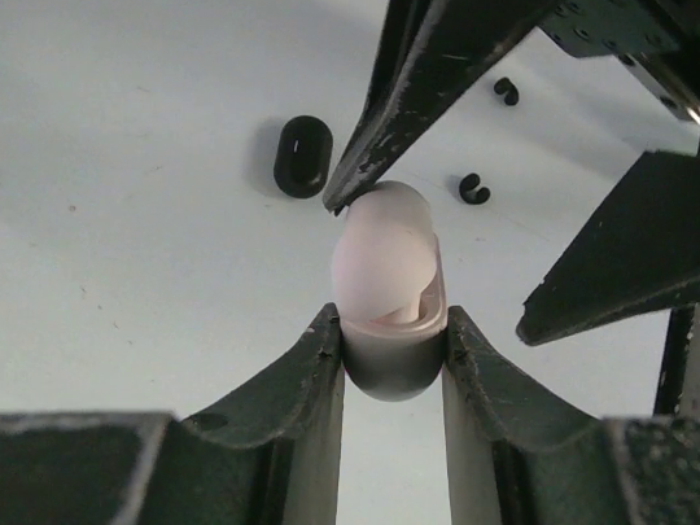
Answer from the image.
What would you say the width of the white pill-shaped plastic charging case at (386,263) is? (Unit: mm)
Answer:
25
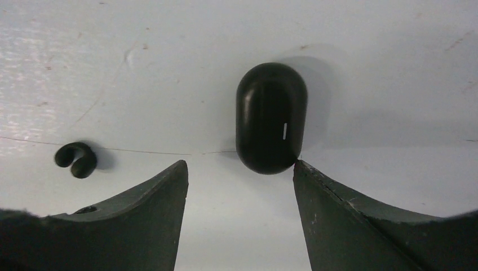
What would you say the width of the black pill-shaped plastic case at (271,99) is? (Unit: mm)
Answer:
38
